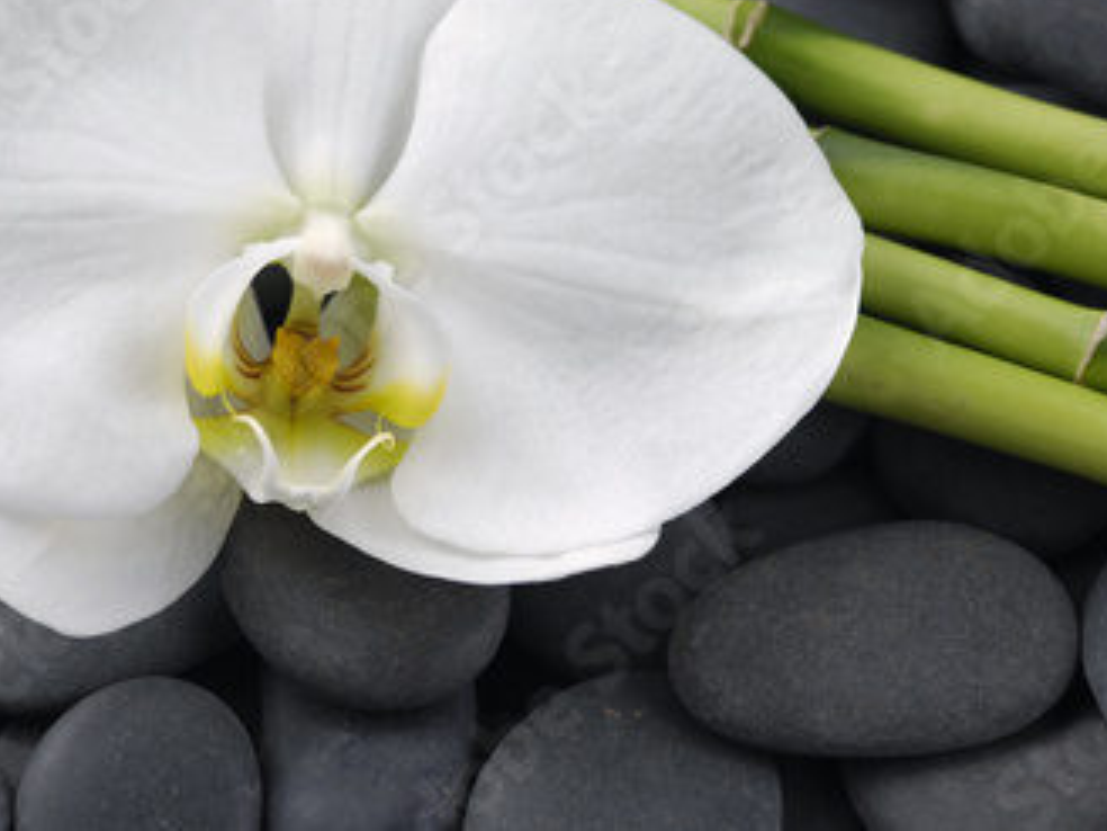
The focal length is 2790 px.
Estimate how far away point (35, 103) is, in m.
0.253
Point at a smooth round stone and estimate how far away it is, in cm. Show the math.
Position in the image: (875, 643)
Endpoints: (669, 663), (1074, 626)
Size in the image = √((1074 − 669)² + (663 − 626)²) = 407 px
Real size ≈ 4.0 cm
Distance = focal length × real size / size in the image = 2790 × 4.0 / 407 = 27.4 cm
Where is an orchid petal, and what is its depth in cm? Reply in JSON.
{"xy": [42, 190], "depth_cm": 25.5}
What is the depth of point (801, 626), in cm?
27.3
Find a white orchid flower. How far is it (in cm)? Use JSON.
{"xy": [352, 160], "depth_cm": 26.7}
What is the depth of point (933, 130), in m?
0.299
